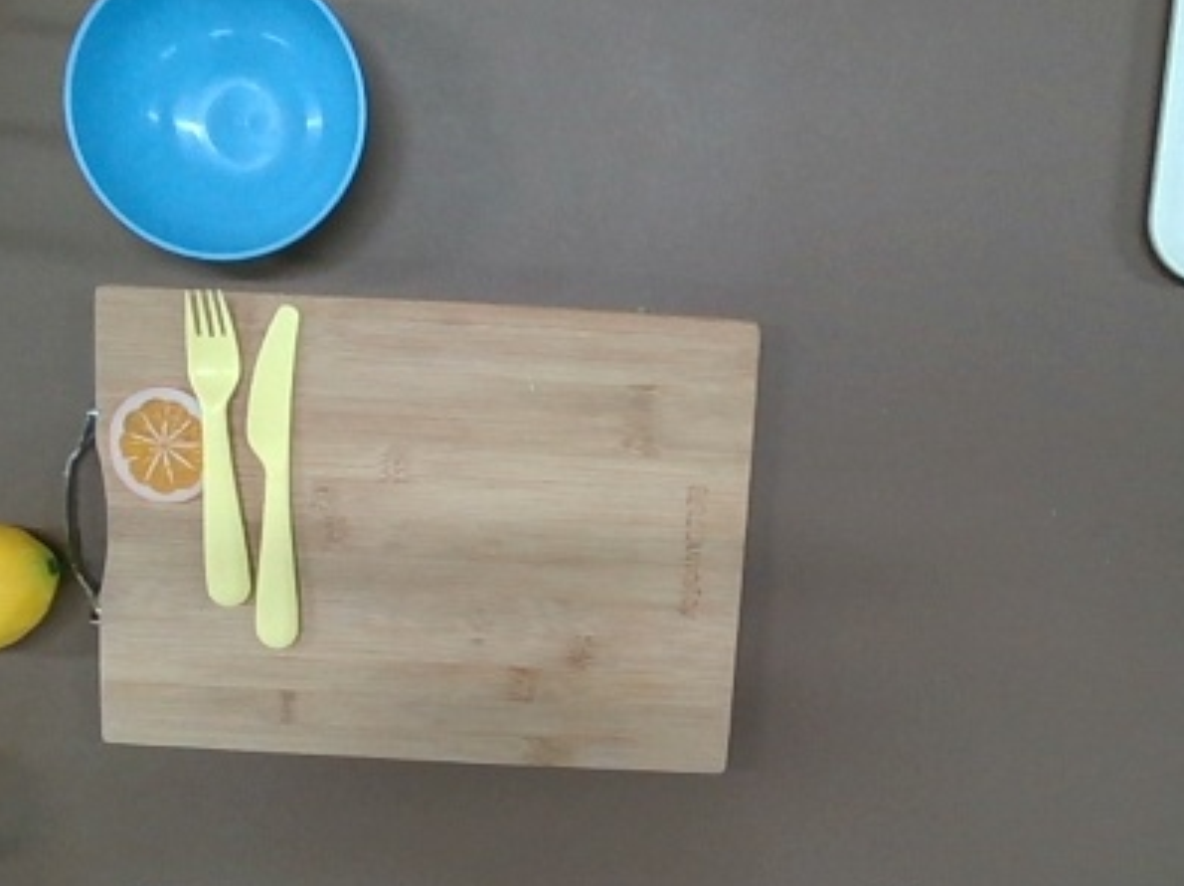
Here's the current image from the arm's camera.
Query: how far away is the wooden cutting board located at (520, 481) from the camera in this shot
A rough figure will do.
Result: Approximately 59 centimetres.
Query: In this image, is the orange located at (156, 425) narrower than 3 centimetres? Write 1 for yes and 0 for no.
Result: 0
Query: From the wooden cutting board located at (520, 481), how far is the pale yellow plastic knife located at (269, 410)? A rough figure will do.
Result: Approximately 13 centimetres.
